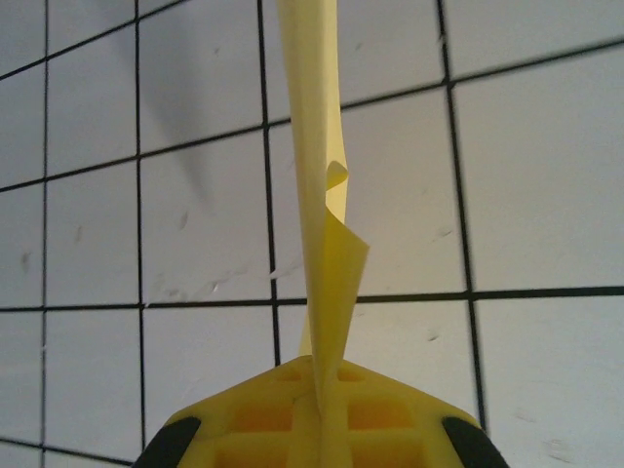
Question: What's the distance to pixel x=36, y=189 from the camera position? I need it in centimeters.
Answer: 30.3 centimetres.

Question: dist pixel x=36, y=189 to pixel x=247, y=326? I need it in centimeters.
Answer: 21.9 centimetres.

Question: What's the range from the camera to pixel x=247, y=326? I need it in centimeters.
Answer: 21.7 centimetres.

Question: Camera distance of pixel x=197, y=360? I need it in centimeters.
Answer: 22.9 centimetres.

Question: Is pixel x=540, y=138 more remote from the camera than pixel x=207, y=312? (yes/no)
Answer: No.

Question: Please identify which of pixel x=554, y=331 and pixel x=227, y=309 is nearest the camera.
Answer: Pixel x=554, y=331.

